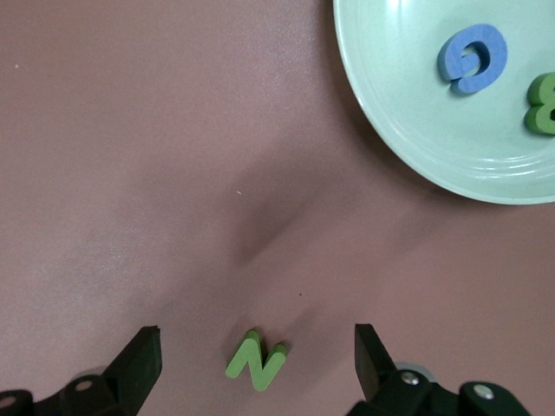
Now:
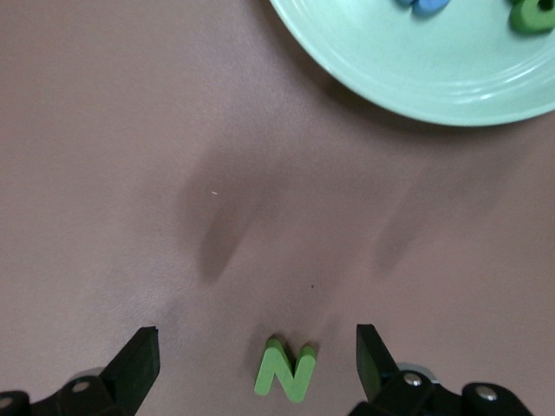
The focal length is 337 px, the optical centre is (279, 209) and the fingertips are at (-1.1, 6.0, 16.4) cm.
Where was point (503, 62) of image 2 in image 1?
[511, 151]
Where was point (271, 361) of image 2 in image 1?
[247, 350]
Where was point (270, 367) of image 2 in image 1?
[245, 355]
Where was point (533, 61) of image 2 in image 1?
[535, 156]
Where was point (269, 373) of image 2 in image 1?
[242, 360]
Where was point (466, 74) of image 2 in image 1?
[479, 151]
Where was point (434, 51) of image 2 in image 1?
[458, 125]
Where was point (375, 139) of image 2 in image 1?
[388, 184]
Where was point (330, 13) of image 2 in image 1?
[383, 69]
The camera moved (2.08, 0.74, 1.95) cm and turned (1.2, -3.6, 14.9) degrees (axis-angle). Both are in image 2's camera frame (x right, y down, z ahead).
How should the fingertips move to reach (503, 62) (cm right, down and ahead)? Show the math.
In image 1: (511, 151)
Lens distortion: small
Without the rotation = (511, 151) rotated by (-1.2, 3.6, -14.9) degrees = (519, 93)
Disparity in y = 93 − 62 = 31 px
Pixels from centre = 93 − 209 = -116 px
Depth = (focal length × move down − pixels from centre × move ahead) ÷ disparity = (337 × 0.74 − (-116) × 1.95) ÷ 31 = (249.38 − (-226.2)) ÷ 31 = 475.58 ÷ 31 = 15.3 cm
Right of the camera ≈ 10.3 cm
Down from the camera ≈ -6.8 cm
Offset = (right, down, depth) − fingertips = (10.3, -6.8, 15.3) − (-1.1, 6.0, 16.4) = (11.4, -12.8, -1.1) cm
Is that point where the fingertips would close? no
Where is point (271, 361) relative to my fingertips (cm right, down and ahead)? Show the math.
In image 1: (247, 350)
Lens distortion: small
Without the rotation = (247, 350) rotated by (-1.2, 3.6, -14.9) degrees = (306, 359)
Disparity in x = 306 − 271 = 35 px
Pixels from centre = 306 − 279 = 27 px
Depth = (focal length × move right − pixels from centre × move ahead) ÷ disparity = (337 × 2.08 − 27 × 1.95) ÷ 35 = (700.96 − 52.65) ÷ 35 = 648.31 ÷ 35 = 18.5 cm
Right of the camera = (x − centre x) × depth ÷ focal length = (271 − 279) × 18.5 ÷ 337 = -0.4 cm
Down from the camera = (y − centre y) × depth ÷ focal length = (361 − 209) × 18.5 ÷ 337 = 8.3 cm
Offset = (right, down, depth) − fingertips = (-0.4, 8.3, 18.5) − (-1.1, 6.0, 16.4) = (0.7, 2.3, 2.1) cm
Is that point where the fingertips would close? no
